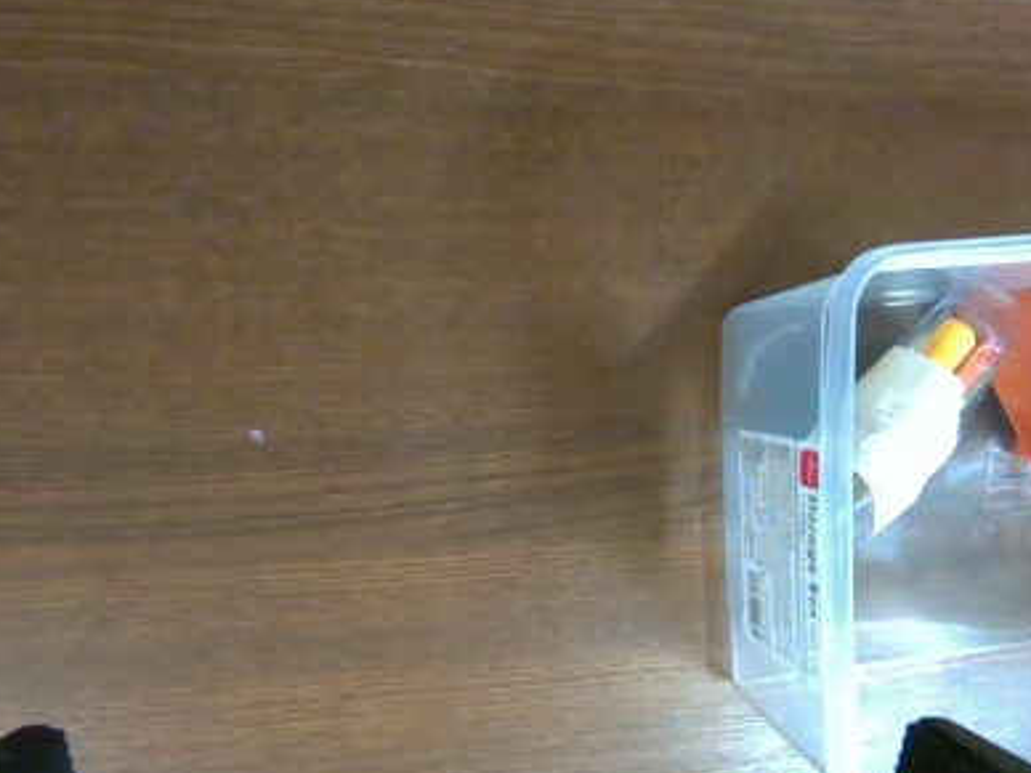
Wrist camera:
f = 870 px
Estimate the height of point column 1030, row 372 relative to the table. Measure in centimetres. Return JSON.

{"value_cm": 2.4}

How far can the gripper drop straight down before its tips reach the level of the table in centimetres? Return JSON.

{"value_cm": 23.6}

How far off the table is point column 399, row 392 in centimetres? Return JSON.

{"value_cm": 0.0}

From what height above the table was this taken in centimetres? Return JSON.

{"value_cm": 32.5}

